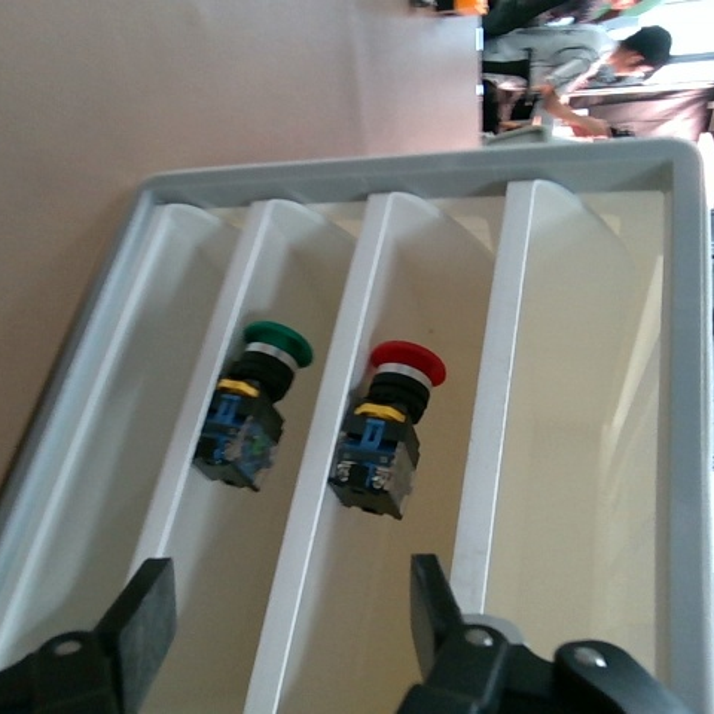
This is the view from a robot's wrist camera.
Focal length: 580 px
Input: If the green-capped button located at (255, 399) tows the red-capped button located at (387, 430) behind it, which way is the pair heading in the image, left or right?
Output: left
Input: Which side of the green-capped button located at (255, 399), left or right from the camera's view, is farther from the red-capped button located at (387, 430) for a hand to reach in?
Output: left
